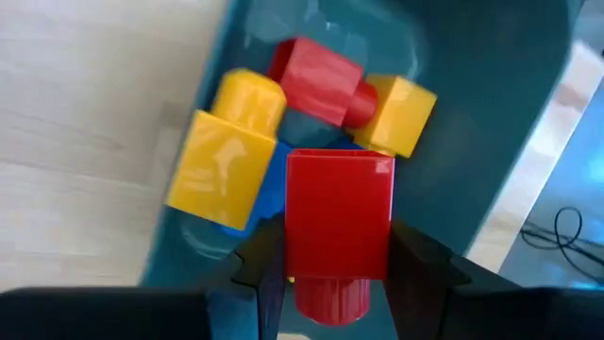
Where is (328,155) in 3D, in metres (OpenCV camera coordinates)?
(0.008, -0.005, 0.095)

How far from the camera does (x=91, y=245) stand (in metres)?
0.162

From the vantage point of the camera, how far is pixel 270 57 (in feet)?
0.525

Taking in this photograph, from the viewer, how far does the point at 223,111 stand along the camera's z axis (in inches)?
4.47

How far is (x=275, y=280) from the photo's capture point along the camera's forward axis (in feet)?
0.253

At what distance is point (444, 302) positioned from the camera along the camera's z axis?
6.0 centimetres

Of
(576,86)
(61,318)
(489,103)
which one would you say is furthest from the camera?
(576,86)

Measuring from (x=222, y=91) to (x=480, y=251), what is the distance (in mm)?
291

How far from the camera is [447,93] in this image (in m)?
0.178

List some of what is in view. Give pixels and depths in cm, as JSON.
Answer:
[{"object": "red block", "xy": [338, 204], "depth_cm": 8.8}]

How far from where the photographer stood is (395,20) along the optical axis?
17.6 cm

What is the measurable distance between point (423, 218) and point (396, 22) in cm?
11.5

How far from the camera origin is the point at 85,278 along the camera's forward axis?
0.549ft

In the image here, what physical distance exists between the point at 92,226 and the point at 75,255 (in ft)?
0.063

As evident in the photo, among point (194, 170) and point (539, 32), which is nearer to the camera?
point (194, 170)

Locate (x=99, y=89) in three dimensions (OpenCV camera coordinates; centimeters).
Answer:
(-9.5, -3.8, 14.1)

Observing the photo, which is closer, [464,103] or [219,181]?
[219,181]

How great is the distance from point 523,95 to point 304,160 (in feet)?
0.407
